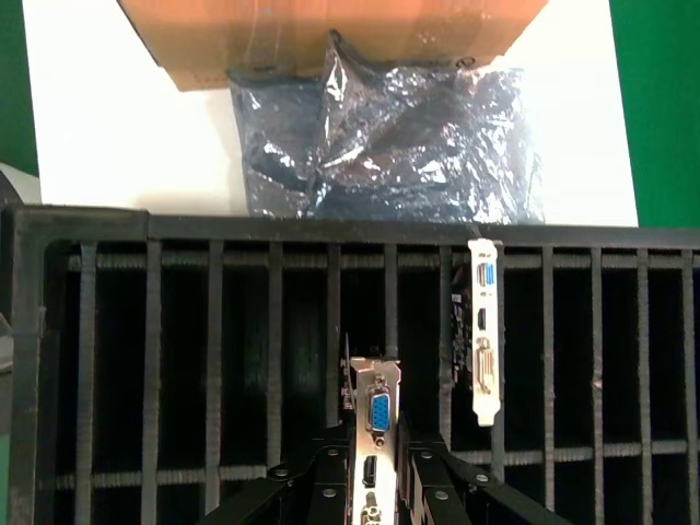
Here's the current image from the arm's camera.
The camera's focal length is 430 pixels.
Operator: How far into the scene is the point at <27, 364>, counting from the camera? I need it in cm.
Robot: 25.1 centimetres
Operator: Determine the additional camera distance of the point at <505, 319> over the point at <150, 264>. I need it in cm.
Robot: 7.3 centimetres
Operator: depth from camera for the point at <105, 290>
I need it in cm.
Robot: 27.8 centimetres
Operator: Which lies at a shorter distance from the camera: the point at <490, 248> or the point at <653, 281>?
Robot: the point at <490, 248>
